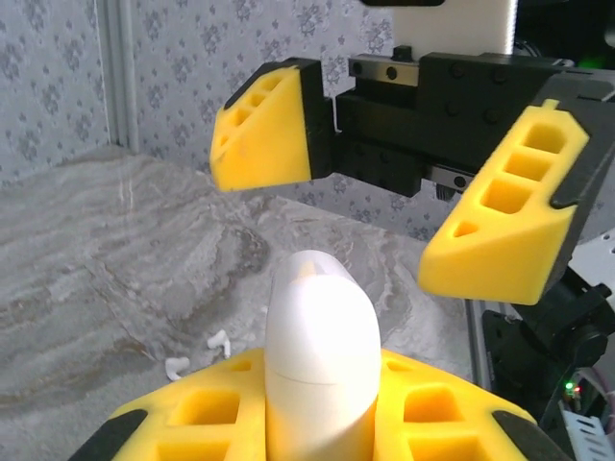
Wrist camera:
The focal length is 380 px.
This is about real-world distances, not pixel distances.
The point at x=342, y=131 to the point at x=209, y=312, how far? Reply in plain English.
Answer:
approx 12.1in
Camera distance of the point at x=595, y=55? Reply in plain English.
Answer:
It's about 7.7in away.
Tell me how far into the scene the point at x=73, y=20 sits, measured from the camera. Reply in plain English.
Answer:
It's roughly 24.7in from the lens.
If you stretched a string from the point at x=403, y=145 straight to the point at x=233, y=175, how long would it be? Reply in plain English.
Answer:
Approximately 3.2in.
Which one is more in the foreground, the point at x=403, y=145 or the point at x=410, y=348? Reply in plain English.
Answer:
The nearer one is the point at x=403, y=145.
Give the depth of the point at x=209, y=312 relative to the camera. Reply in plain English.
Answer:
Depth: 17.2in.
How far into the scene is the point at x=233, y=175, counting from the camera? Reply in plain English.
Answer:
Estimated at 6.4in.
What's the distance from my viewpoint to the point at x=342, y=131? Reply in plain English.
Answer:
I'd estimate 8.1in.
